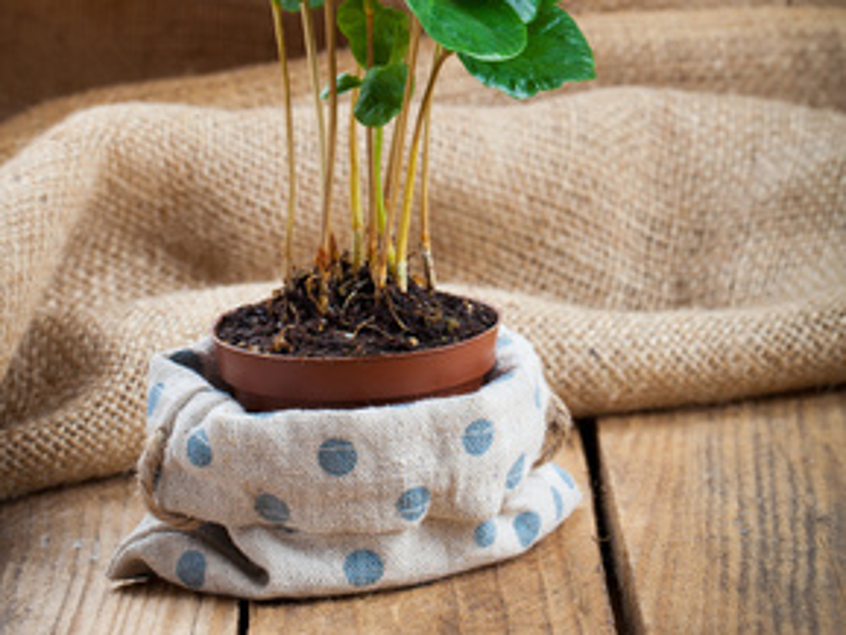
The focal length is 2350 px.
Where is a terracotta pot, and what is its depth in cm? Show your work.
Location: (355, 376)
Opposite edges: (223, 381), (493, 367)
Size in the image = √((493 − 223)² + (381 − 367)²) = 270 px
Real size ≈ 10.0 cm
Distance from the camera = focal length × real size ÷ size in the image = 2350 × 10.0 ÷ 270 = 87.0 cm
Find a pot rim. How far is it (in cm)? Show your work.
Location: (361, 358)
Opposite edges: (218, 346), (496, 332)
Size in the image = √((496 − 218)² + (346 − 332)²) = 278 px
Real size ≈ 10.2 cm
Distance from the camera = focal length × real size ÷ size in the image = 2350 × 10.2 ÷ 278 = 86.2 cm
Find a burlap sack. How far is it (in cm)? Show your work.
Location: (343, 487)
Opposite edges: (150, 498), (560, 469)
Size in the image = √((560 − 150)² + (498 − 469)²) = 411 px
Real size ≈ 15.3 cm
Distance from the camera = focal length × real size ÷ size in the image = 2350 × 15.3 ÷ 411 = 87.5 cm
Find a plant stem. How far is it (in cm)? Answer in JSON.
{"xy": [332, 112], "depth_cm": 89.2}
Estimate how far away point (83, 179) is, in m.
1.10
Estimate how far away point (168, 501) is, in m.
0.89
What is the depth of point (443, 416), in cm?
87.1
